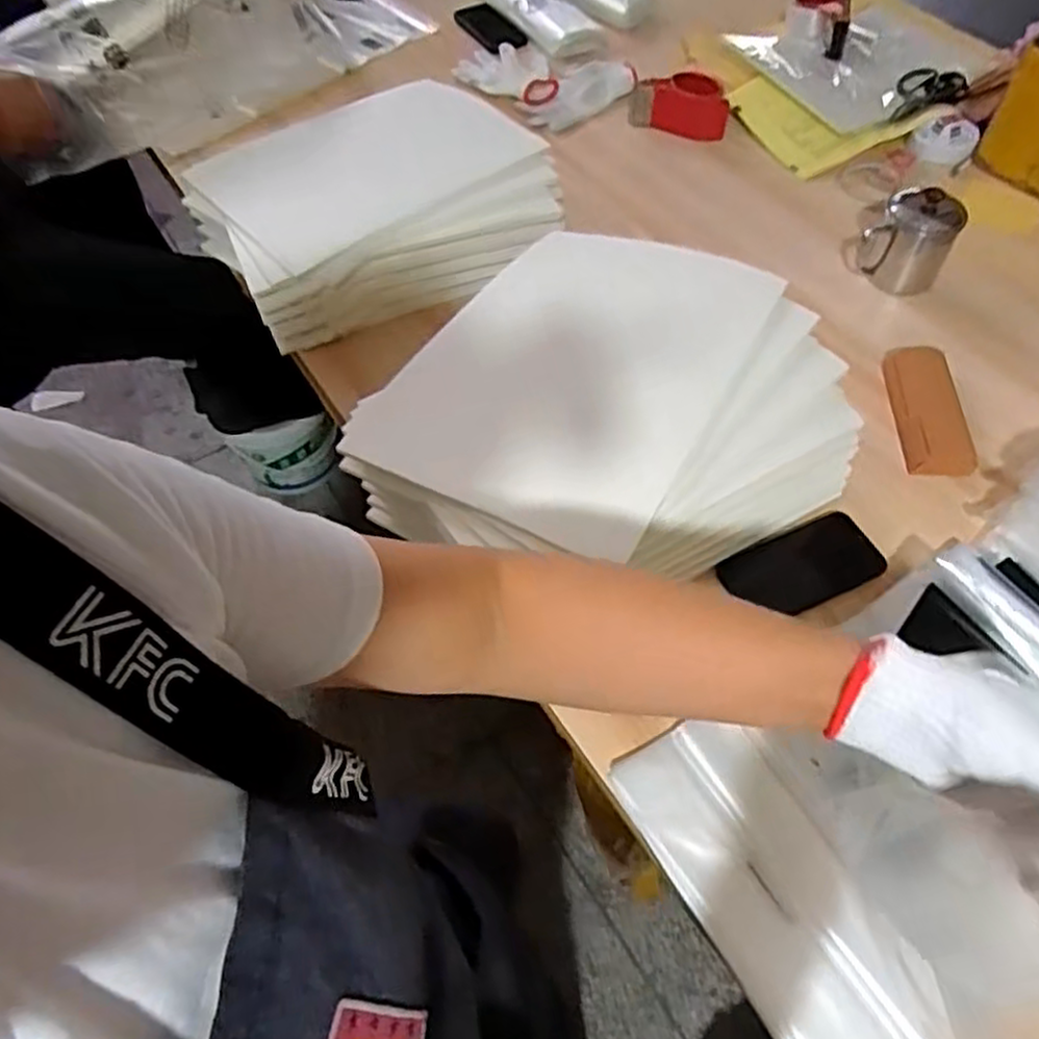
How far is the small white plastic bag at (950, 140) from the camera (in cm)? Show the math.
Endpoints: (910, 142), (979, 142)
True size ≈ 10.0 cm
Apparent size = 979 - 910 = 69 px
Focal length ≈ 750 px
Depth = focal length * true size / apparent size = 750 * 10.0 / 69 = 108.7 cm
